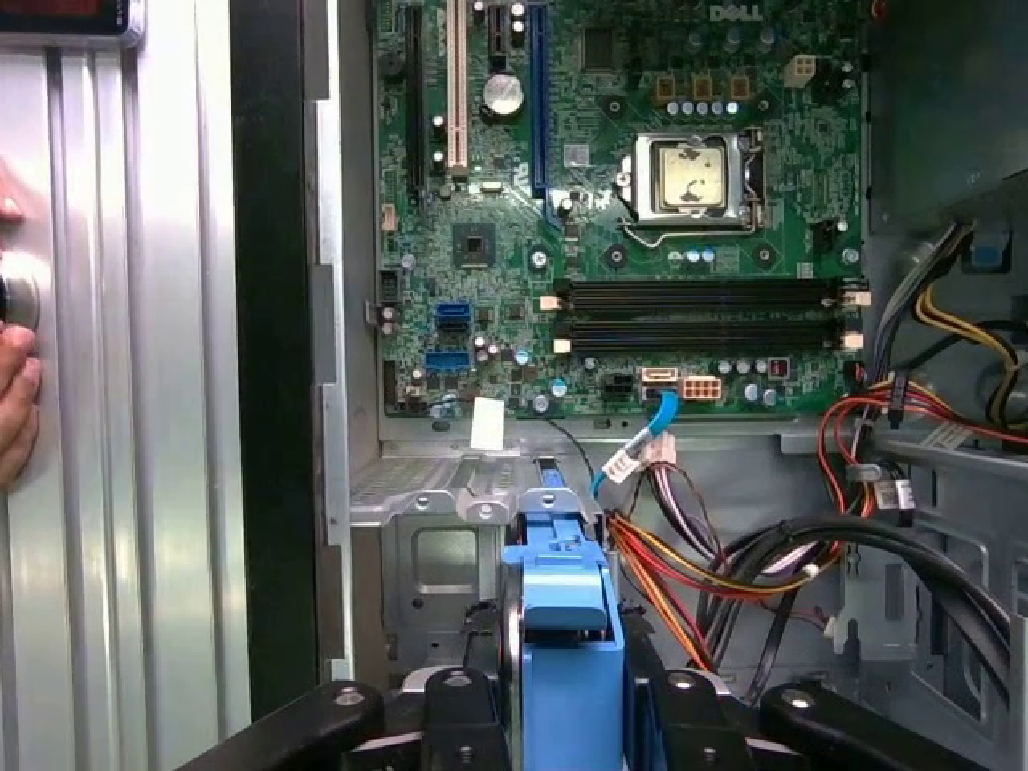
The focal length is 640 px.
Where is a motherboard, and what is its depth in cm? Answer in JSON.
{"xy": [622, 188], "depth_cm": 32.2}
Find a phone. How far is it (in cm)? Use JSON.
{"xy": [105, 24], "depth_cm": 32.5}
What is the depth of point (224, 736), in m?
0.351
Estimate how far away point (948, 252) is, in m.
0.308
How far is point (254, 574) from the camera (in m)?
0.170
